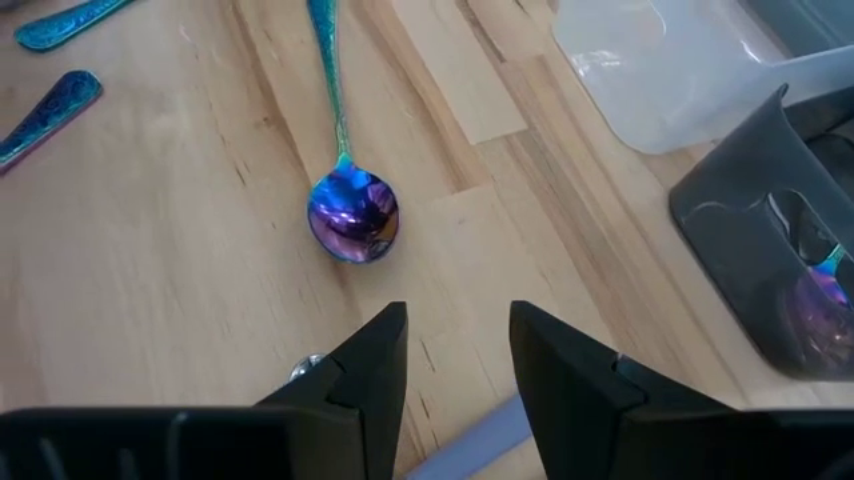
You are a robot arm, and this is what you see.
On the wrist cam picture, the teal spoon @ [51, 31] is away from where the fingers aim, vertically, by 8.1 centimeters up.
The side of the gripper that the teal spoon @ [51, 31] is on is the left.
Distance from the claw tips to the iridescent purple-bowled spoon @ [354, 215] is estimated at 9.7 centimeters.
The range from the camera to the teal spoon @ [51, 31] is 23.1 centimeters.
